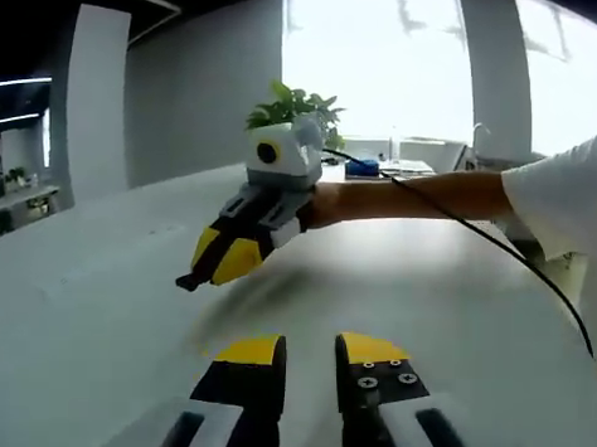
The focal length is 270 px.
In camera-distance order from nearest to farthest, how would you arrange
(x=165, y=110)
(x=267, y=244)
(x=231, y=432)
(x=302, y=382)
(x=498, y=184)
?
(x=231, y=432), (x=302, y=382), (x=267, y=244), (x=498, y=184), (x=165, y=110)

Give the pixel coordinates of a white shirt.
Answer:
(593, 210)

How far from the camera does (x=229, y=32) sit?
7.537 feet

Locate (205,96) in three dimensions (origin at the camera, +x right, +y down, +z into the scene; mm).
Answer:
(-1037, -1399, 2597)

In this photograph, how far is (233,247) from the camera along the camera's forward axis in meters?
0.223

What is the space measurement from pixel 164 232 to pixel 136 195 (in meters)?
0.466

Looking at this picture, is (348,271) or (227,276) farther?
(348,271)

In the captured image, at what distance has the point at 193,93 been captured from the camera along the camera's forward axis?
2.638 meters

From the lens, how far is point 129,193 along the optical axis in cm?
84.7

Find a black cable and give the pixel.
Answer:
[495,241]

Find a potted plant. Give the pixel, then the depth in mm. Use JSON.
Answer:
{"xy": [294, 105], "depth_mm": 920}

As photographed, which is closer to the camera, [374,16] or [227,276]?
[227,276]

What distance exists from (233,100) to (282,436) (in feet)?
9.360

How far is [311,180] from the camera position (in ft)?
0.904

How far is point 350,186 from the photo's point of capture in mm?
315

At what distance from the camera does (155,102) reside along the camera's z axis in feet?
9.318

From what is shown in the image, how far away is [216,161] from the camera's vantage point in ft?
9.135

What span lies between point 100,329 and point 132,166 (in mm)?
3857

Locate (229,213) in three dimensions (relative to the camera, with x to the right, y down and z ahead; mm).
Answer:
(-69, -10, 262)

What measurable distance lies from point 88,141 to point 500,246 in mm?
3064
